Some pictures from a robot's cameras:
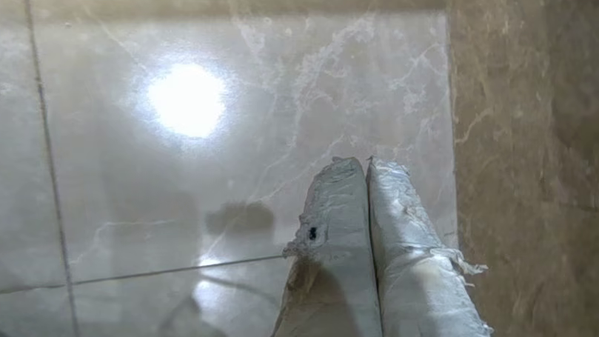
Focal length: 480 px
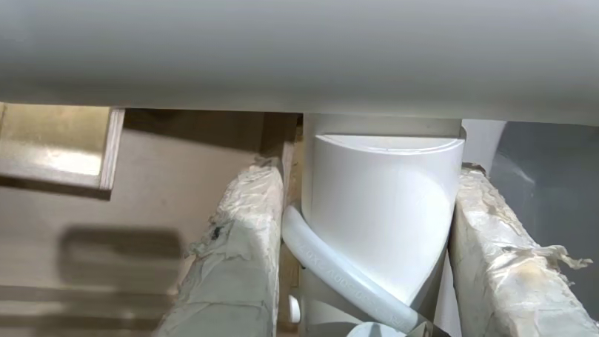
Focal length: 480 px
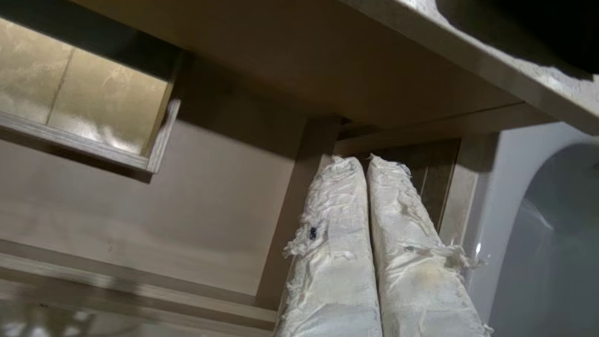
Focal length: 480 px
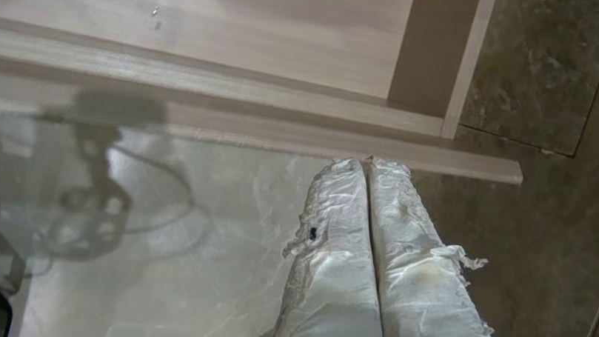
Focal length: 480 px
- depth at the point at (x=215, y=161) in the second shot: 87.9 centimetres
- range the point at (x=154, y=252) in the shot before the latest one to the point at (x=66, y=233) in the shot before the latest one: 14.1 centimetres
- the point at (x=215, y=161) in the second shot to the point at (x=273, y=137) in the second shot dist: 11.7 centimetres
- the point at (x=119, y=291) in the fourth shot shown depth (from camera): 80.5 centimetres
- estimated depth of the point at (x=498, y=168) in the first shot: 62.2 centimetres
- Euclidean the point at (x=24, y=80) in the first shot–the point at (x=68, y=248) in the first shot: 21.9 centimetres
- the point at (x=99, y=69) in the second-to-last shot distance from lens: 83.0 centimetres
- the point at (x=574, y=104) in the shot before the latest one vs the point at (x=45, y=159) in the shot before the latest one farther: The point at (x=45, y=159) in the shot before the latest one
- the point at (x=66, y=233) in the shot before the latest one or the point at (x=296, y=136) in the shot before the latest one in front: The point at (x=66, y=233) in the shot before the latest one
